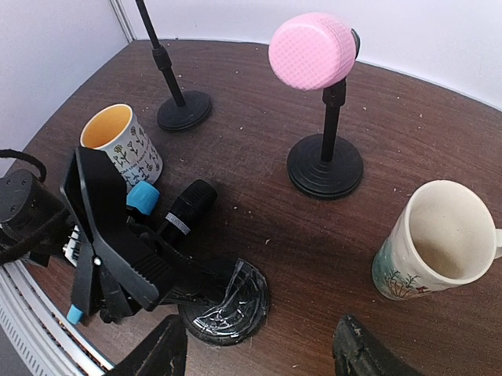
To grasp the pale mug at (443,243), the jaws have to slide right.
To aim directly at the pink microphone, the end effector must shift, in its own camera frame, up.
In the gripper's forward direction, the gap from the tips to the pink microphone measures six centimetres.
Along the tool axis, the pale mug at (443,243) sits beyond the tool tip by twelve centimetres.
